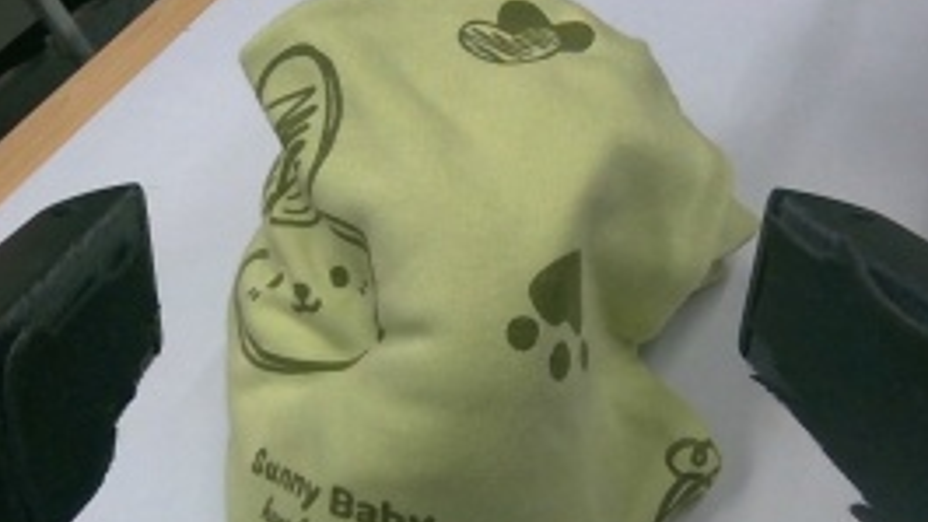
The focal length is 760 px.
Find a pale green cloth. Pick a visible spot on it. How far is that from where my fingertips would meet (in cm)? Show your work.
Where the fingertips would meet: at (468, 302), depth ≈ 11.2 cm
Pale green cloth: at (467, 450), depth ≈ 15.1 cm
Ahead = object depth - fingertip depth = 15.1 - 11.2 = 3.9 cm
Right of the fingertips ≈ 0.4 cm
Down from the fingertips ≈ 3.2 cm
Total distance = √(ahead² + right² + down²) = √(3.9² + 0.4² + 3.2²) = 5.1 cm
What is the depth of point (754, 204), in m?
0.241
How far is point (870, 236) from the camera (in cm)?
8.3
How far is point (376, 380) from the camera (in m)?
0.163
